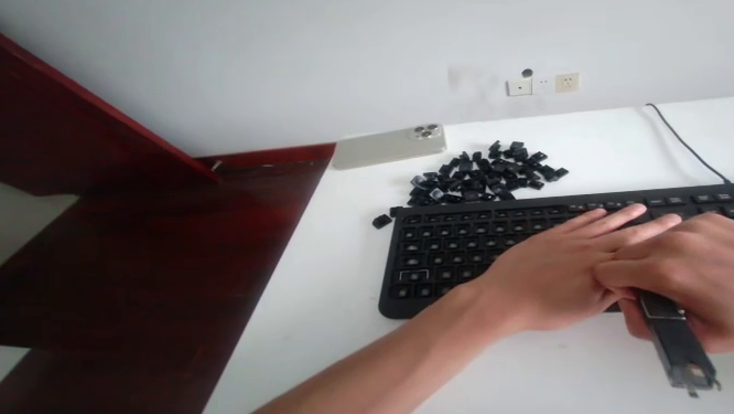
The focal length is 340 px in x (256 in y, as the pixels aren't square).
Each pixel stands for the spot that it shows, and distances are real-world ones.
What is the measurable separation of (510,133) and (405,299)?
303 mm

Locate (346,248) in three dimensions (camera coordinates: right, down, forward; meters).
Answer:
(-0.018, 0.058, 0.401)

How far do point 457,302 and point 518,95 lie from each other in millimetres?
1192

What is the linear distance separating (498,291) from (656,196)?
0.202 meters

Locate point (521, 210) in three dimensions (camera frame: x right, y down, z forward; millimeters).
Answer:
(153, 6, 320)

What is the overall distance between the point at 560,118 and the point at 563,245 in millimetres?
281

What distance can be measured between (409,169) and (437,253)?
16.7cm

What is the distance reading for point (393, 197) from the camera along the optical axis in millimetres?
426

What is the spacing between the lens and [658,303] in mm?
164

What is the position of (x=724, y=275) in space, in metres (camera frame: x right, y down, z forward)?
(0.188, 0.051, 0.137)

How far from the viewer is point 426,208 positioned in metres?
0.371

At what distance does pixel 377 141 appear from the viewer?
51.2cm

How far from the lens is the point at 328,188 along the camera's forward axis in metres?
0.489

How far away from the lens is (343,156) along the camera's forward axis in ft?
1.702

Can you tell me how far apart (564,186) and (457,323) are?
0.745 ft

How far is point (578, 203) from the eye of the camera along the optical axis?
0.960ft

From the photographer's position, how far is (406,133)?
1.651ft

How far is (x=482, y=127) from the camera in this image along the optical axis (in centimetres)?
45.5
